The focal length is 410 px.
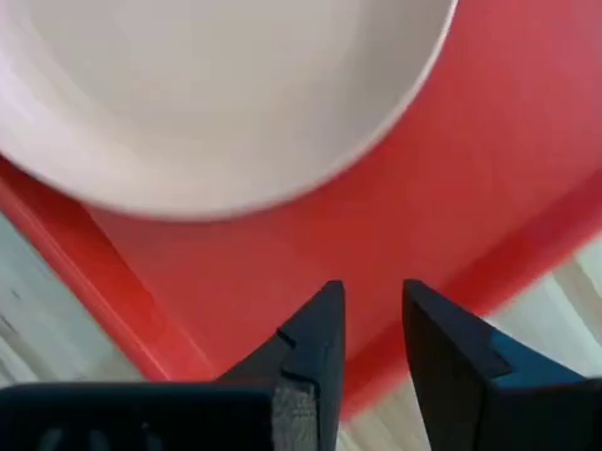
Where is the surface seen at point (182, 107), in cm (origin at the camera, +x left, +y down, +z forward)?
(5.9, -5.9, 21.0)

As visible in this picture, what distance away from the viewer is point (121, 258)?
0.23m

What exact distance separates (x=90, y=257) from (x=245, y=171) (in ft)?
0.32

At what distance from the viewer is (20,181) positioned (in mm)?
217

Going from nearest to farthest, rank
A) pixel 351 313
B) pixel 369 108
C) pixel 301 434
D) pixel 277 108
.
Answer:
pixel 301 434, pixel 369 108, pixel 277 108, pixel 351 313

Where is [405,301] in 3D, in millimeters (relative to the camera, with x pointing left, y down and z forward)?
(-26, 19, 98)

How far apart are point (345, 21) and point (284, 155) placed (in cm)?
7.9

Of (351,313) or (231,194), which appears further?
(351,313)

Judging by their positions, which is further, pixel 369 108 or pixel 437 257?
pixel 437 257

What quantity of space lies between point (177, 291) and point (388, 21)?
0.589ft

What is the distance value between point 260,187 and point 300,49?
77mm

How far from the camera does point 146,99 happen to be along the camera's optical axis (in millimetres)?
211

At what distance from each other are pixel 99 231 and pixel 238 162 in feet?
0.30

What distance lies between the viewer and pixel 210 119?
8.17 inches

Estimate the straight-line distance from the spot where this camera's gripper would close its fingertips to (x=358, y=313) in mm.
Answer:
122

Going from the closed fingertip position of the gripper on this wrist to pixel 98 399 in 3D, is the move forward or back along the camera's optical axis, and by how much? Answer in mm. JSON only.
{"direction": "back", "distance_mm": 72}

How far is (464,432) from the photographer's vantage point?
0.07 metres

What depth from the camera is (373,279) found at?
0.22 m

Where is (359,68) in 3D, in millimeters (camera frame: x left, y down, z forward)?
(-29, -78, 199)

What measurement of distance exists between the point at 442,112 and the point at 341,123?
6.5cm

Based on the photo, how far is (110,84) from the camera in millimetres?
212

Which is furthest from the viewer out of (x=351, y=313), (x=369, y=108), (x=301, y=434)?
(x=351, y=313)

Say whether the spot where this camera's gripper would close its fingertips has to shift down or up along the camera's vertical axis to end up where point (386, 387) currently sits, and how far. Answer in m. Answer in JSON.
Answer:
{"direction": "down", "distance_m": 0.065}

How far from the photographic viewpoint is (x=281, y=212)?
0.22 m

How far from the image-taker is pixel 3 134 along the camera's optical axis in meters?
0.20

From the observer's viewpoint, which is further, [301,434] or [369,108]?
[369,108]

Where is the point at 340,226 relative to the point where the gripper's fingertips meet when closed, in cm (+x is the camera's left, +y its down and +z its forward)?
(-0.1, -1.8, 11.4)
